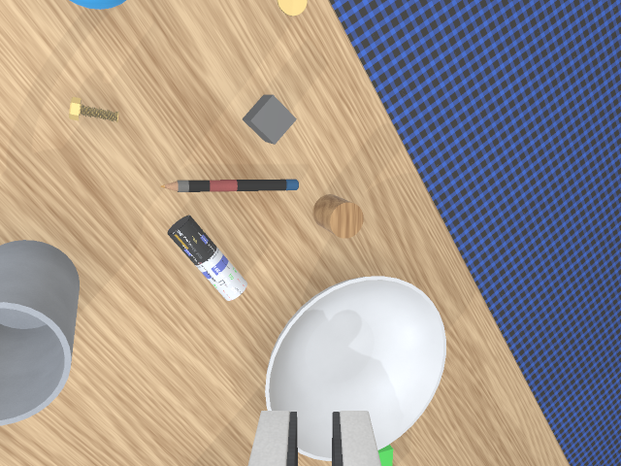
What distance is the bowl at (357,360) from the camera at? (Unit: centimeters)
46.3 cm.
I want to know how far the cylinder at (338,216) is from the cube at (269,118). (Unit: centimeters)
8.8 cm.
Distance, the battery at (208,257) to the pen at (232,185)? (Unit: centimeters)
5.6 cm.
